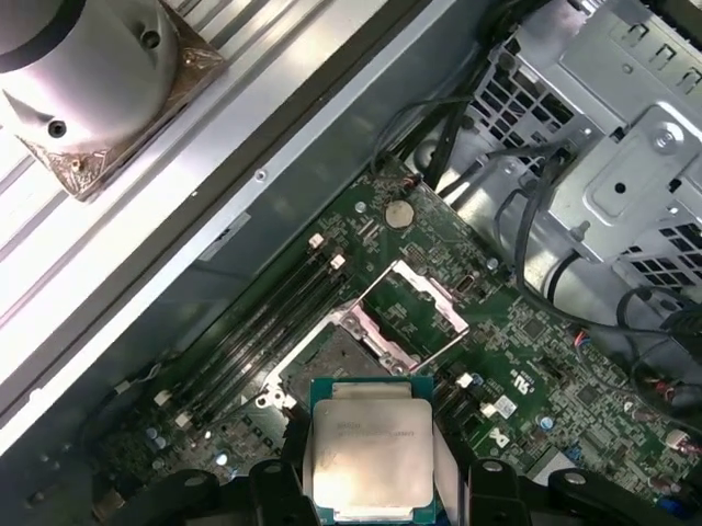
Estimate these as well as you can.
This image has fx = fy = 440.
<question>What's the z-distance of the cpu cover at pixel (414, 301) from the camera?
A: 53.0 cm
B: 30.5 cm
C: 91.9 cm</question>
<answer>B: 30.5 cm</answer>
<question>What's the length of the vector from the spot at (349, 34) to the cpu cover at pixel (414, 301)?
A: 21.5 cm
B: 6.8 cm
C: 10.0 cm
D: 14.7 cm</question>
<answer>A: 21.5 cm</answer>
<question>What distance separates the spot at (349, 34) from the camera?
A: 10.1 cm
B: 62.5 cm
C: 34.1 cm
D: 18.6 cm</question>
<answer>C: 34.1 cm</answer>
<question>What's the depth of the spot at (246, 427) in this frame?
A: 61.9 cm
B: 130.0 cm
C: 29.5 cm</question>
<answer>C: 29.5 cm</answer>
